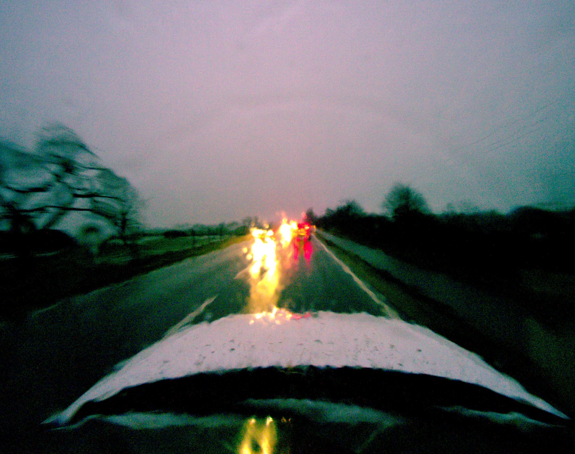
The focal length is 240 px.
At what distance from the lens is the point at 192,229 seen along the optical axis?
21.5 metres

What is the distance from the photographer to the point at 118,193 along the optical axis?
13333 millimetres

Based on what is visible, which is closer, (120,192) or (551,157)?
(551,157)

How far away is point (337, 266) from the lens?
326 inches

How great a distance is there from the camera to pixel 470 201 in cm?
942

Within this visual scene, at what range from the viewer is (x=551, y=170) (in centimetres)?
537

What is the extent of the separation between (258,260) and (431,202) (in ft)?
69.4

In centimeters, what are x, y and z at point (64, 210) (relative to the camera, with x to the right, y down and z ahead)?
(-1324, -100, 1475)

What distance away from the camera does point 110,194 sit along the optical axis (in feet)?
42.6

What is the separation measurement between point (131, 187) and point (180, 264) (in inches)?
280

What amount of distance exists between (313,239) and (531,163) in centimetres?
1585

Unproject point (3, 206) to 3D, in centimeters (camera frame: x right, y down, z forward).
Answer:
(-1520, -112, 1342)

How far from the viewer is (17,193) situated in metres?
14.6

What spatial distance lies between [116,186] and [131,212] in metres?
23.6

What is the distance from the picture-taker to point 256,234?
2539 cm

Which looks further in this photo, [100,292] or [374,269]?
[374,269]

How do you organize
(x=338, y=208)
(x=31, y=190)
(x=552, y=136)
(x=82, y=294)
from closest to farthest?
(x=552, y=136) → (x=82, y=294) → (x=31, y=190) → (x=338, y=208)

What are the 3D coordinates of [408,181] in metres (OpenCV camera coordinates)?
(12.73, -4.66, 23.99)

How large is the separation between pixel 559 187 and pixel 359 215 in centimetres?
4217

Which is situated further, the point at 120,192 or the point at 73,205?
the point at 73,205

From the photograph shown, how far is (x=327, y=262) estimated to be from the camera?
9.02m

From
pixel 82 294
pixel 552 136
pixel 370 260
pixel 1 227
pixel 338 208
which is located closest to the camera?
pixel 552 136

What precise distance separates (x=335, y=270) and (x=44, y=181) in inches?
716
